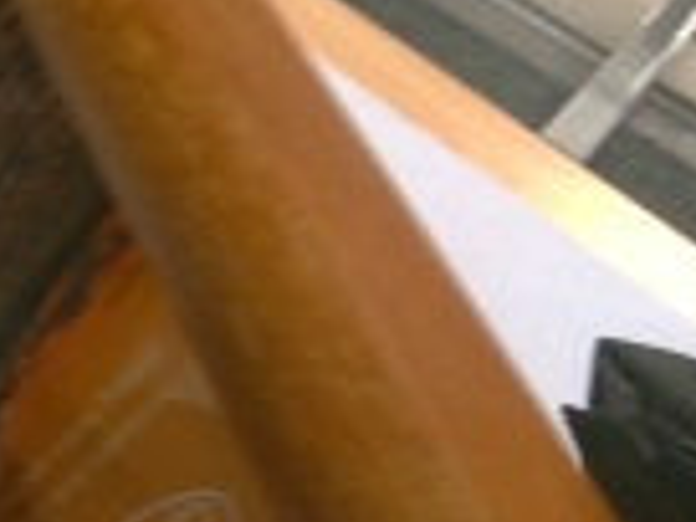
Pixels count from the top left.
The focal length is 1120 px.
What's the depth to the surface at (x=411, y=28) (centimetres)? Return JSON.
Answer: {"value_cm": 165.5}
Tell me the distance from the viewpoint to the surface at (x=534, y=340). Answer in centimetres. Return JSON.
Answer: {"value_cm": 32.6}
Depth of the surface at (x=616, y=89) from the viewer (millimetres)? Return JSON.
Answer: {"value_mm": 1689}
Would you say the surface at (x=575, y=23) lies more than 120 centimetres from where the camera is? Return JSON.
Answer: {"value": true}
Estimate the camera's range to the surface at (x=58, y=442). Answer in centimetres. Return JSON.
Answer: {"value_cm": 8.7}
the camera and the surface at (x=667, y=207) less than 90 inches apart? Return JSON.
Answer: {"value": true}
